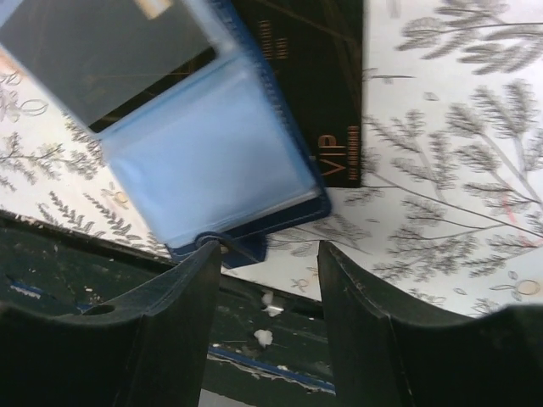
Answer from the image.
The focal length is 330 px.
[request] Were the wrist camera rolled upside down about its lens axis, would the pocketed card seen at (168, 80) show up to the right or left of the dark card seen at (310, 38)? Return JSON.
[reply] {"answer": "right"}
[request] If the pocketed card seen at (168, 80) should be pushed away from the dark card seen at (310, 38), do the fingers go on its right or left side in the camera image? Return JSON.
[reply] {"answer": "right"}
